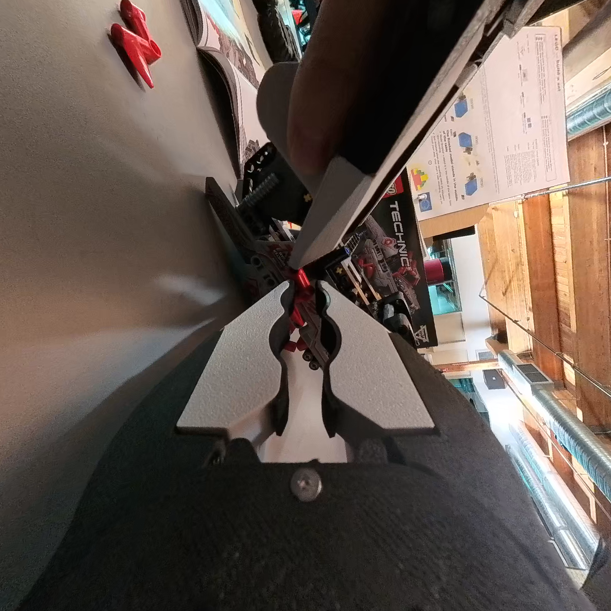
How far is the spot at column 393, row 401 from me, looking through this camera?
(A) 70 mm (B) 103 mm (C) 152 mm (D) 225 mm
A

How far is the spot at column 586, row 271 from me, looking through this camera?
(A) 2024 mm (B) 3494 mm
B

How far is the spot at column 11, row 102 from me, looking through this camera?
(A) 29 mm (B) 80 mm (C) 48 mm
B

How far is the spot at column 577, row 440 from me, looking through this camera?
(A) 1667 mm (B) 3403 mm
B

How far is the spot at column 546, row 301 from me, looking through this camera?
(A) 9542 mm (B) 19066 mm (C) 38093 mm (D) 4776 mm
D

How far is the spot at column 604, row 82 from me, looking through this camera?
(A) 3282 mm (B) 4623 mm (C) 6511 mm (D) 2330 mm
D

